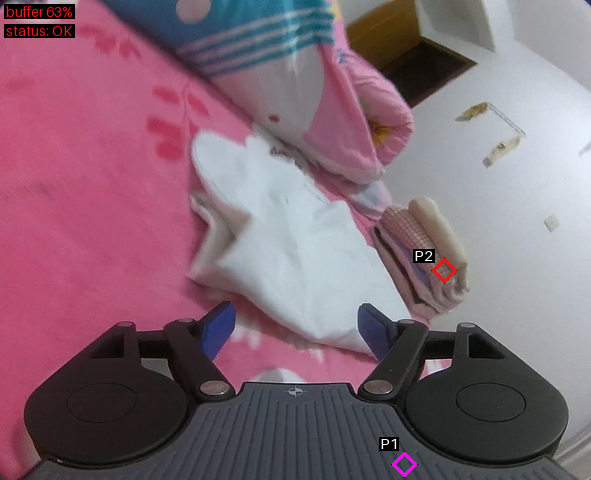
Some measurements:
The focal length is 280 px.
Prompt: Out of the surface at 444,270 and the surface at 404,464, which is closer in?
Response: the surface at 404,464

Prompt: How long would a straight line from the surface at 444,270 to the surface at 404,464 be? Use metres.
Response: ~0.639 meters

